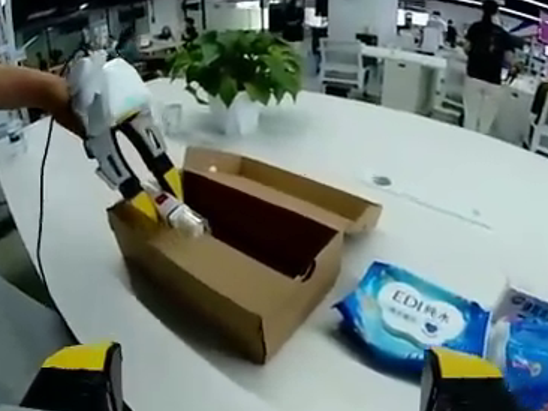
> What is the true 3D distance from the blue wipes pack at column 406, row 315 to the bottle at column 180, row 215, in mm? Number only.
273
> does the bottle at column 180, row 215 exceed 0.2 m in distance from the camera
yes
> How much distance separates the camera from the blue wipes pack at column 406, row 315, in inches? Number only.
12.4
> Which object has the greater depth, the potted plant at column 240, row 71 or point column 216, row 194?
potted plant at column 240, row 71
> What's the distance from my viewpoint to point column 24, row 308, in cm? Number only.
28.3
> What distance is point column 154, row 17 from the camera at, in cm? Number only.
520.0
